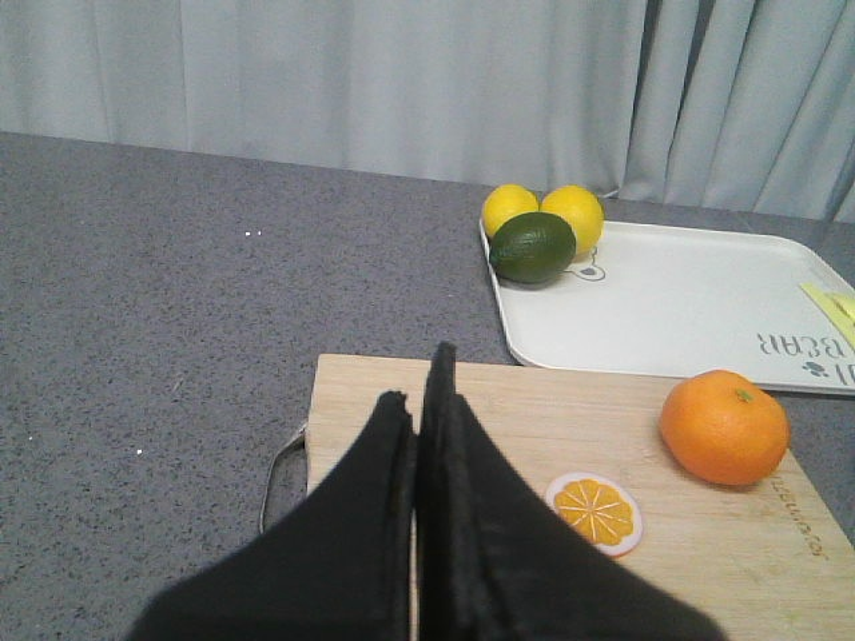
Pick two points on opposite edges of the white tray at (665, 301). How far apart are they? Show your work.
Actual size ≈ 32.1 cm
Edge pixels: (494, 287), (824, 317)
Apparent size = √((824 - 494)² + (317 - 287)²) = 331 px
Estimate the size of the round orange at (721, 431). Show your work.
Actual size ≈ 6.7 cm
Edge pixels: (694, 473), (753, 385)
Apparent size = √((753 - 694)² + (473 - 385)²) = 106 px
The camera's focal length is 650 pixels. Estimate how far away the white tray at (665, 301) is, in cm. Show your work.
Depth = focal length × actual size / apparent size = 650 × 32.1 / 331 = 63.0 cm
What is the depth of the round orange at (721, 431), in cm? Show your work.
Depth = focal length × actual size / apparent size = 650 × 6.7 / 106 = 41.1 cm
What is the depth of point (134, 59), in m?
0.709
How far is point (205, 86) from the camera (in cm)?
72.9
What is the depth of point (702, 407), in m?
0.410
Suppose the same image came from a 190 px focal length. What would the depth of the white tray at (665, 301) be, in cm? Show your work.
Depth = focal length × actual size / apparent size = 190 × 32.1 / 331 = 18.4 cm
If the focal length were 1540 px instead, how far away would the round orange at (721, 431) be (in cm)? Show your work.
Depth = focal length × actual size / apparent size = 1540 × 6.7 / 106 = 97.3 cm
